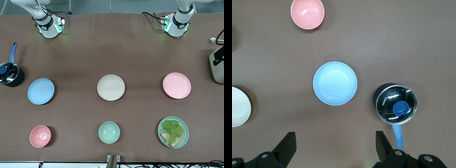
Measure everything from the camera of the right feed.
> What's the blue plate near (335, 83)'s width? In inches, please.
7.8 in.
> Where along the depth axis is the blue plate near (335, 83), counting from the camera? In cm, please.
62.2 cm.
